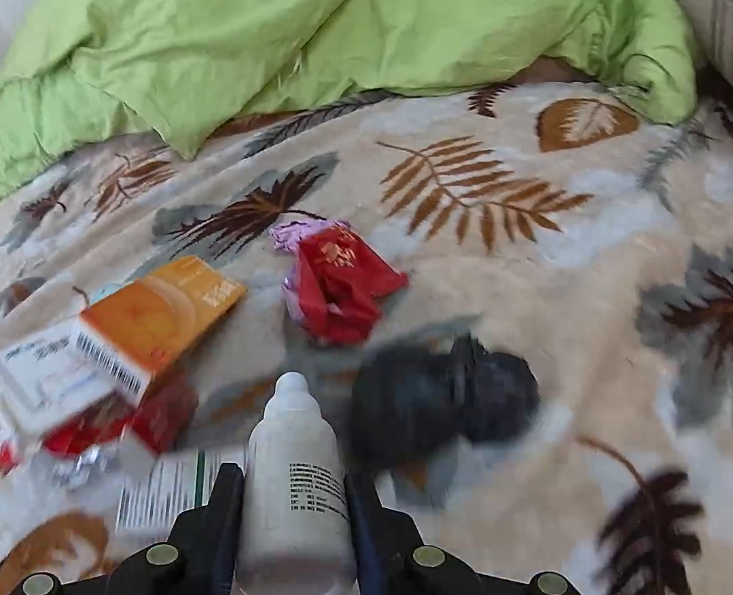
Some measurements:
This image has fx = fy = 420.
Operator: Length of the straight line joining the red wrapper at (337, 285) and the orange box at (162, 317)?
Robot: 0.085m
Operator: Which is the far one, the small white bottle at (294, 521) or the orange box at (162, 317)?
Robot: The orange box
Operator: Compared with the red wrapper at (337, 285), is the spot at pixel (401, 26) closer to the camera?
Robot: No
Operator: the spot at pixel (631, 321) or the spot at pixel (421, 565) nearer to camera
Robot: The spot at pixel (421, 565)
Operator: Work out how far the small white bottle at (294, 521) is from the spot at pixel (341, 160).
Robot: 0.307m
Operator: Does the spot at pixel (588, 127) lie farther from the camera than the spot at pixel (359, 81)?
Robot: No
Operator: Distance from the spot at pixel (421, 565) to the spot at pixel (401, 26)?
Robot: 0.493m
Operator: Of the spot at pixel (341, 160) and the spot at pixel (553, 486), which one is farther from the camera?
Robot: The spot at pixel (341, 160)
